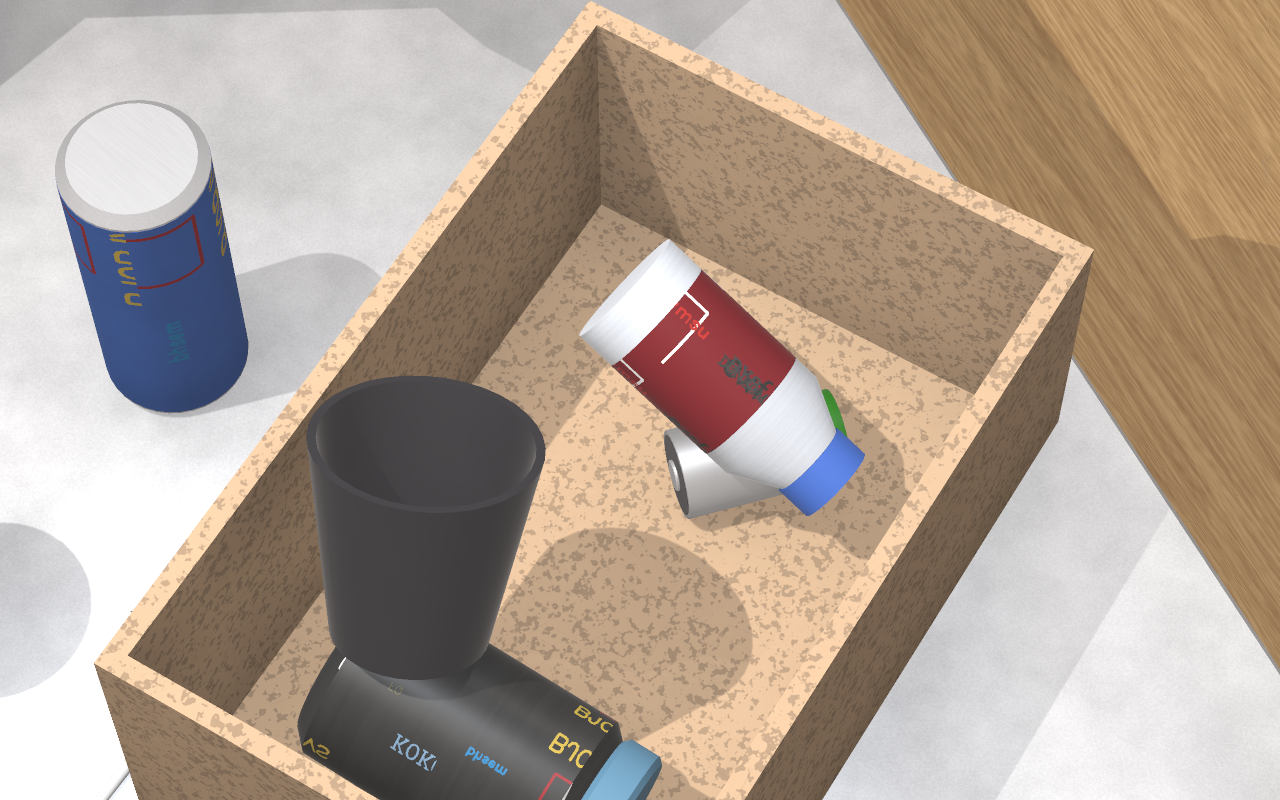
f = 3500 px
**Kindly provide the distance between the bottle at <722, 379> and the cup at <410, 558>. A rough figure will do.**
Roughly 15 centimeters in a straight line.

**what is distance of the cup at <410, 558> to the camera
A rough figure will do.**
It's 110 centimeters away.

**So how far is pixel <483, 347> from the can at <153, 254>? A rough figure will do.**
15 centimeters or so.

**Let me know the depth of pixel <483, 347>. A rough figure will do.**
Close to 129 centimeters.

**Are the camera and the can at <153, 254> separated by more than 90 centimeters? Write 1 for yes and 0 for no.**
1

